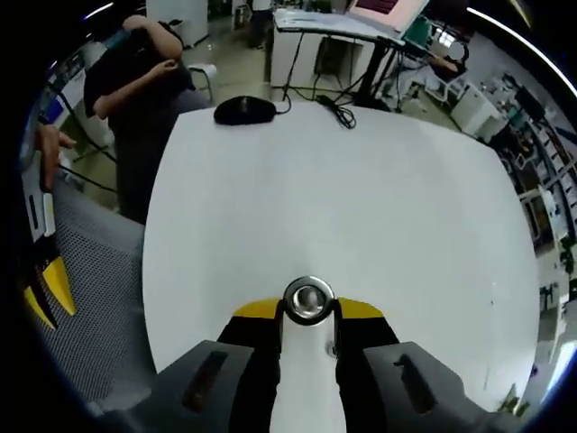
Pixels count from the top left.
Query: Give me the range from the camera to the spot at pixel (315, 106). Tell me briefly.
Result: 0.344 m from the camera.
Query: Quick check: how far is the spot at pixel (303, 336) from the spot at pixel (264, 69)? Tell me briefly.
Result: Best guess: 2.568 m.
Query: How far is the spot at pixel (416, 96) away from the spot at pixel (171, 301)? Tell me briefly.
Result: Approximately 2.645 m.
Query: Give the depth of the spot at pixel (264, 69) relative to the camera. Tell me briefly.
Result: Approximately 1.807 m.
